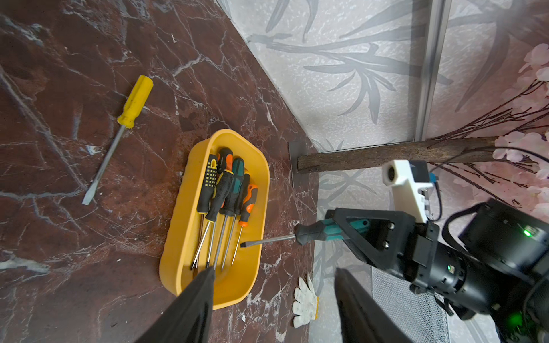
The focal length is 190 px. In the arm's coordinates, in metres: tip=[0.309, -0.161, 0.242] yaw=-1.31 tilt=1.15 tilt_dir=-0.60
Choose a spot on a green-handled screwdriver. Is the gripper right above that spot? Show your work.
Green-handled screwdriver: at (324, 230)
Spot straight below the gripper: (93, 240)
Offset right in the picture: about 0.165 m
Offset up in the picture: about 0.005 m
Picture right, in the arm's axes = (cos(yaw), sin(yaw)) = (cos(-1.31), sin(-1.31)) = (0.258, -0.966)
Picture up, in the arm's axes = (-sin(yaw), cos(yaw)) = (0.966, 0.258)
Move = offset right * picture right + offset up * picture up = 0.165 * (0.258, -0.966) + 0.005 * (0.966, 0.258) = (0.047, -0.158) m
Target = tip + move = (0.309, -0.161) + (0.047, -0.158) = (0.356, -0.319) m
Length of the move = sqrt(0.047^2 + (-0.158)^2) = 0.165 m
Lined up (within 0.02 m)? 0.165 >= 0.02, so no
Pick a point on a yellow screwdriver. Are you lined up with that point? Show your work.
Yellow screwdriver: at (139, 93)
Spot straight below the gripper: (93, 240)
Offset right in the picture: about 0.019 m
Offset up in the picture: about 0.167 m
Picture right, in the arm's axes = (cos(yaw), sin(yaw)) = (cos(-1.31), sin(-1.31)) = (0.258, -0.966)
Picture up, in the arm's axes = (-sin(yaw), cos(yaw)) = (0.966, 0.258)
Move = offset right * picture right + offset up * picture up = 0.019 * (0.258, -0.966) + 0.167 * (0.966, 0.258) = (0.166, 0.025) m
Target = tip + move = (0.309, -0.161) + (0.166, 0.025) = (0.475, -0.136) m
Length of the move = sqrt(0.166^2 + 0.025^2) = 0.168 m
Lined up (within 0.02 m)? 0.168 >= 0.02, so no
